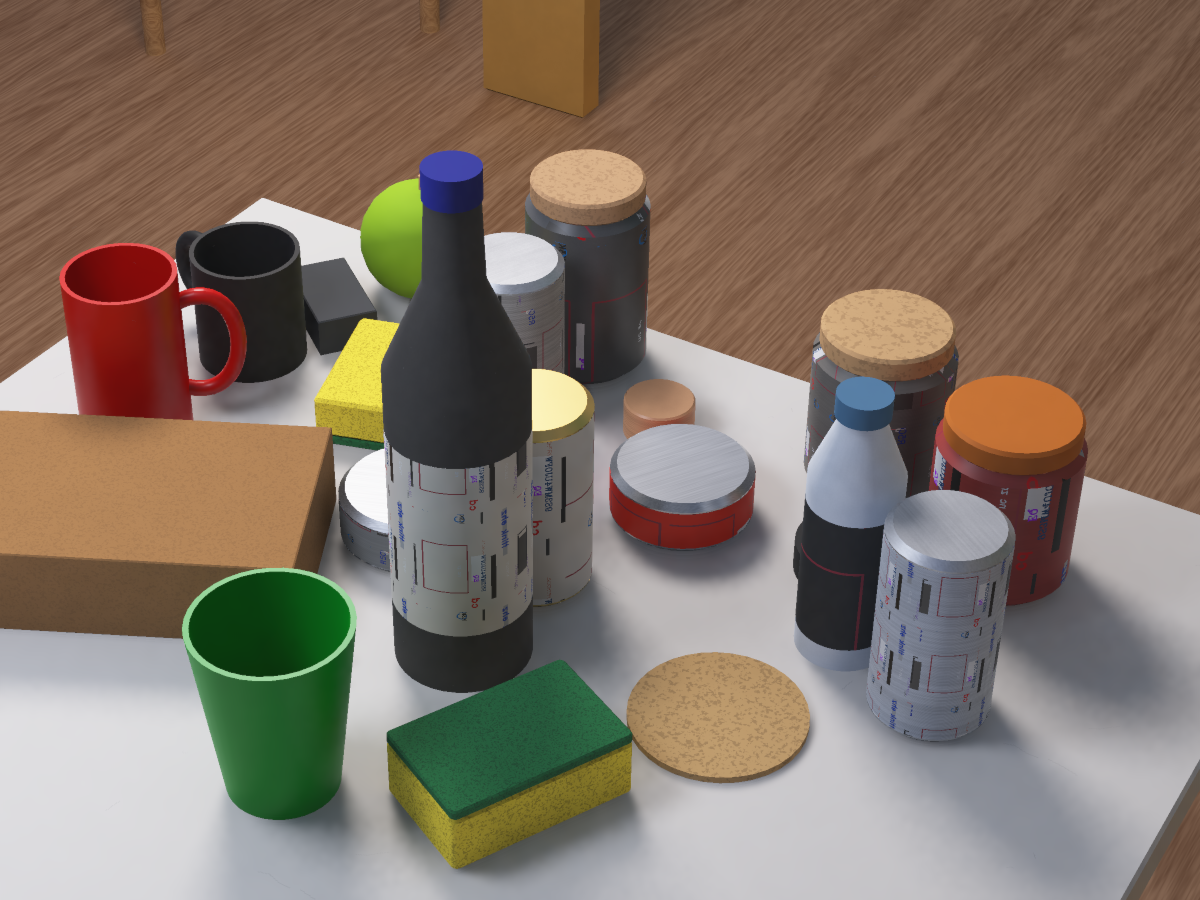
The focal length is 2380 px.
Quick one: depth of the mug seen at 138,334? about 1.39 m
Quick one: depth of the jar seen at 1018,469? about 1.28 m
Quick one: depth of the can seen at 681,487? about 1.37 m
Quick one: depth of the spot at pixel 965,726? about 1.25 m
